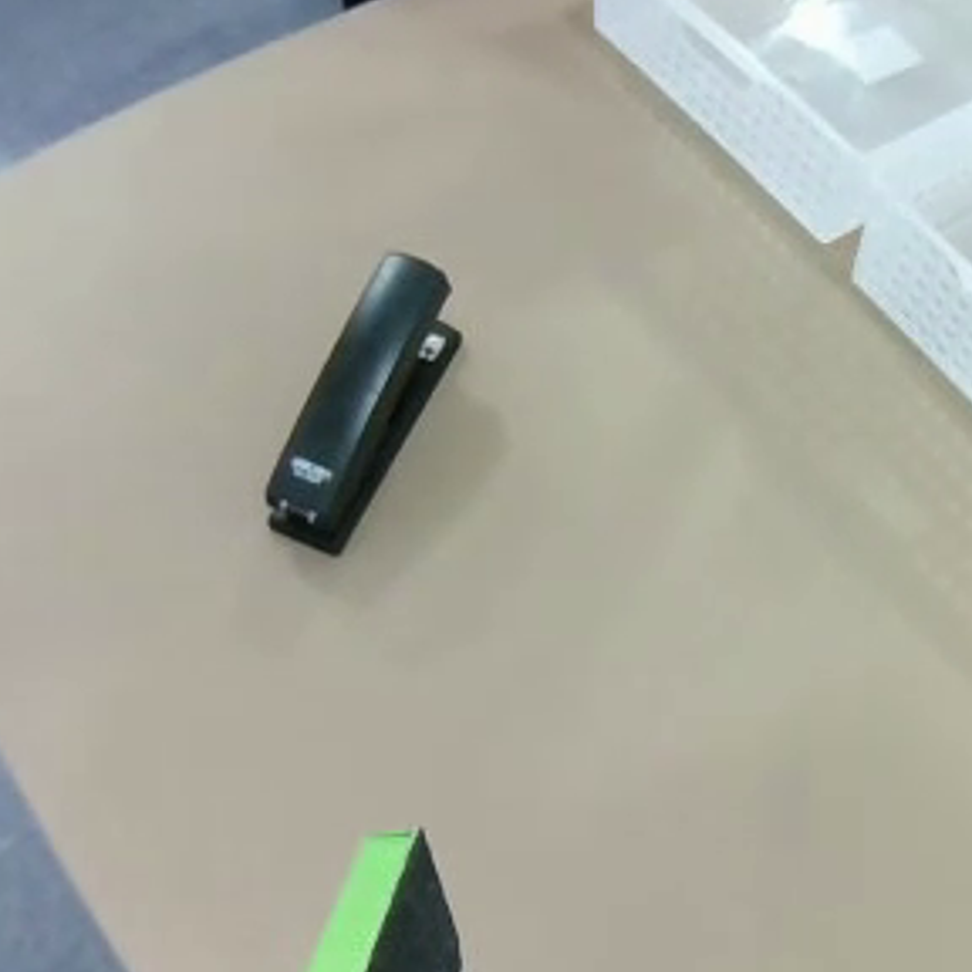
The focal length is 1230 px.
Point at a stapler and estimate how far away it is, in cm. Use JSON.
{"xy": [362, 403], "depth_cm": 46.1}
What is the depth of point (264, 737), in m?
0.440
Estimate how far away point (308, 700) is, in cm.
45.0
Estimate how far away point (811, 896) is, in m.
0.442
